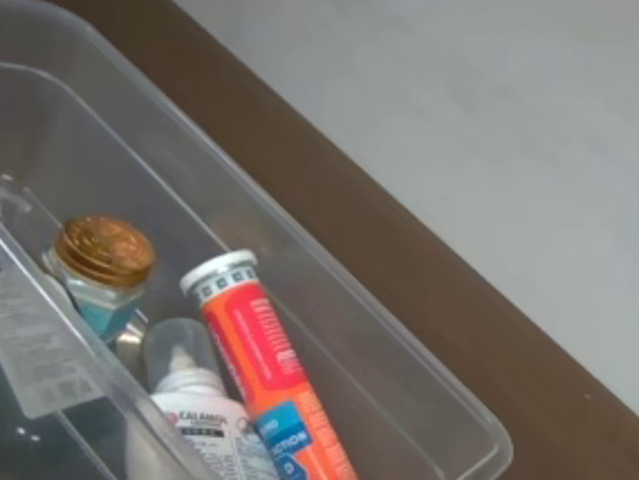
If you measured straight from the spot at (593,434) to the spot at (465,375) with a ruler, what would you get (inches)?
approximately 4.6 in
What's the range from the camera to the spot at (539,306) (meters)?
approximately 0.642 m
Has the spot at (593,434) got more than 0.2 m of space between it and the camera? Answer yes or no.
yes
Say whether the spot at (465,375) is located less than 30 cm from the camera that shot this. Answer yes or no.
no
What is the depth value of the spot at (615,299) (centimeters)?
approximately 60.0 cm
